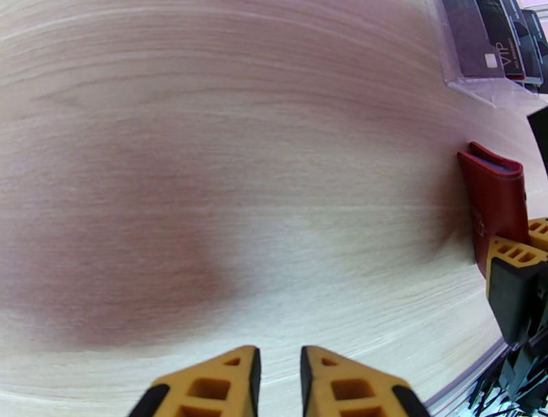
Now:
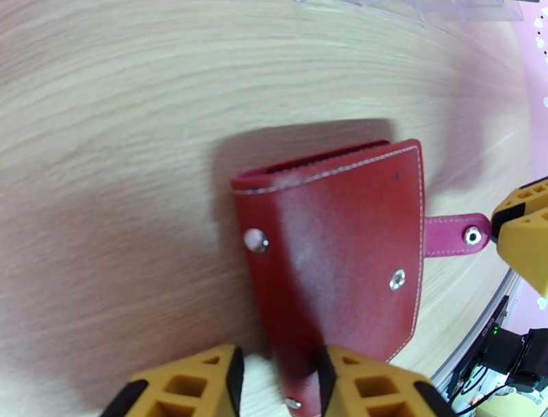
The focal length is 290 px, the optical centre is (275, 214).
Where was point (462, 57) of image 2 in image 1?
[512, 129]
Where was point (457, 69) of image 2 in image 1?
[508, 136]
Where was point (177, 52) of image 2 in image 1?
[410, 94]
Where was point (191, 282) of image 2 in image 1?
[401, 204]
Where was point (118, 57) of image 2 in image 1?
[390, 84]
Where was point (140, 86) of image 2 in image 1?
[398, 103]
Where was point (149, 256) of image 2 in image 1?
[391, 183]
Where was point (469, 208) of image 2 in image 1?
hidden
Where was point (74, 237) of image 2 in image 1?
[364, 158]
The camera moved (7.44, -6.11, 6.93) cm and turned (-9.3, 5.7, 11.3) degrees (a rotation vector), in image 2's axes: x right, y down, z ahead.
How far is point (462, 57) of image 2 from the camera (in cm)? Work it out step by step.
In image 1: (512, 129)
Lens distortion: too large to triangulate
Depth ≈ 14.7 cm
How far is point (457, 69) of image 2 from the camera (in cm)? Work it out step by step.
In image 1: (508, 136)
Lens distortion: too large to triangulate
Depth ≈ 14.2 cm
